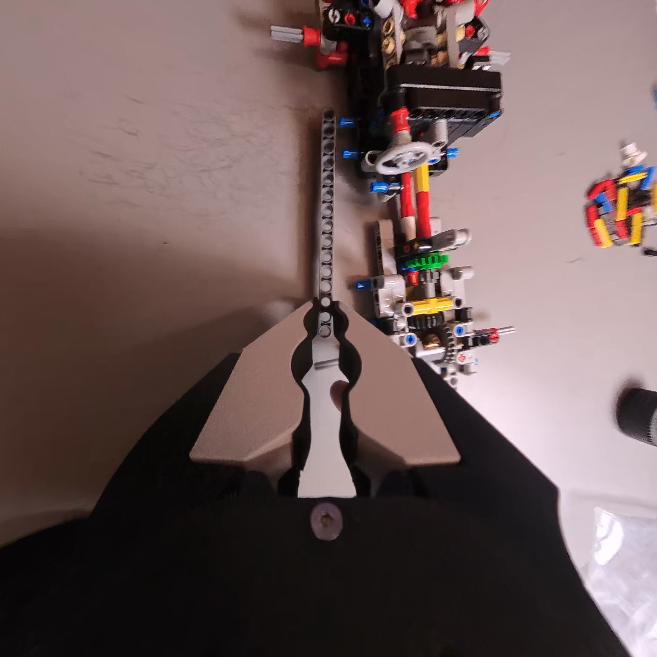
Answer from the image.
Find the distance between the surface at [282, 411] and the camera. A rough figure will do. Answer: 3 in.
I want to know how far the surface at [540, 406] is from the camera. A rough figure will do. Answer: 8 in.
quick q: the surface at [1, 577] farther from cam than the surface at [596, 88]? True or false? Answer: False.
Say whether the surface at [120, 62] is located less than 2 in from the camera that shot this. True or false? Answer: False.
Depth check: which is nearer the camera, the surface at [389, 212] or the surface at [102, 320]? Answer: The surface at [102, 320].
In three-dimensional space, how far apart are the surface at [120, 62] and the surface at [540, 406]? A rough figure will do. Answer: 13 in.
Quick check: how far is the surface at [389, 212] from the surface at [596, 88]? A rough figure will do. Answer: 7 in.
